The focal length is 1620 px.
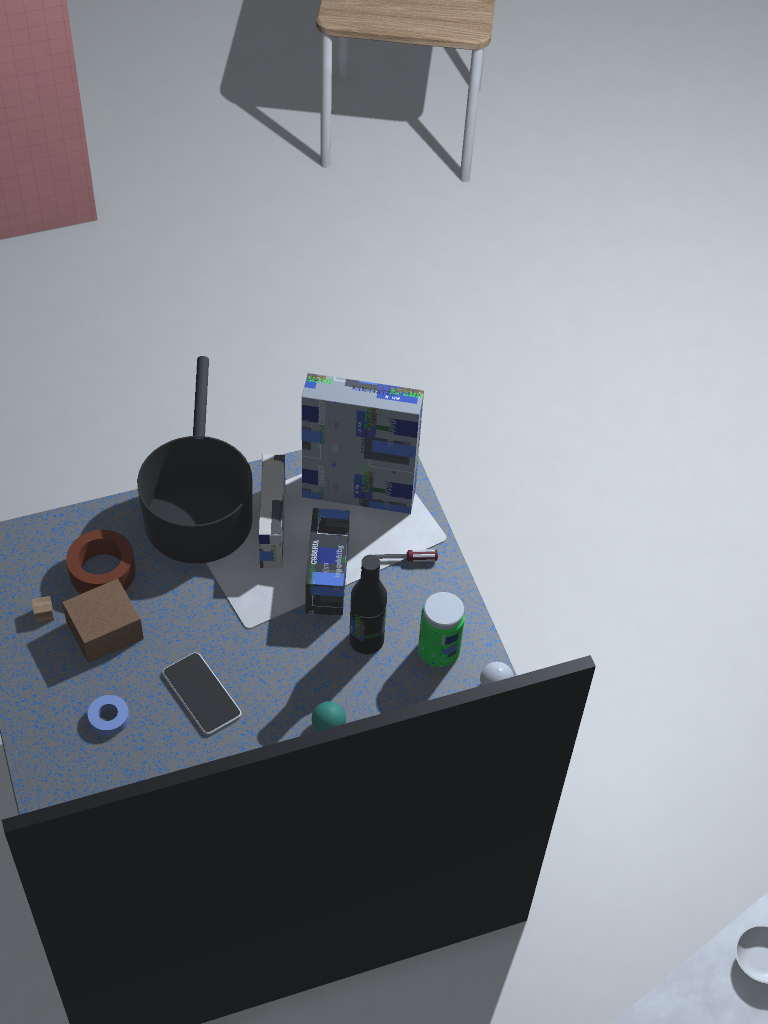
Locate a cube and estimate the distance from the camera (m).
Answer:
(43, 609), 2.760 m

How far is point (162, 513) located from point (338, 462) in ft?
1.103

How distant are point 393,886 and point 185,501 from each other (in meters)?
0.776

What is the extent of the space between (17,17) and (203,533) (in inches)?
61.48

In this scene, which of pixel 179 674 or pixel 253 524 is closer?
pixel 179 674

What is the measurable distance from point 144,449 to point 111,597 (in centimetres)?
109.6

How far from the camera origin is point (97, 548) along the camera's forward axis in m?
2.852

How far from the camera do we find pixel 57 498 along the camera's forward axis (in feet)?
12.130

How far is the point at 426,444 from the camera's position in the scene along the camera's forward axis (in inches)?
150.87

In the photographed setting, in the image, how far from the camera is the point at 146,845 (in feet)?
7.727

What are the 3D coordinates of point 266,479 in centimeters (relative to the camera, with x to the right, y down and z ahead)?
(-20.6, -5.7, 285.4)

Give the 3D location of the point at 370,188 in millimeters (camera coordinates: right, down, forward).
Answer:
(-36, -868, 4355)

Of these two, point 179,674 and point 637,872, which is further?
point 637,872

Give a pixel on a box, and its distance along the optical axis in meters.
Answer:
(360, 442), 2.805 meters

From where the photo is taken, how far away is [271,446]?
3811 millimetres

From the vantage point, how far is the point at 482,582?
11.816 ft

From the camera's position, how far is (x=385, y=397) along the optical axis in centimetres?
274.1

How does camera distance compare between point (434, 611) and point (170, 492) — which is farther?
point (170, 492)

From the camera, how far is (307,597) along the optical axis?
2.768 meters
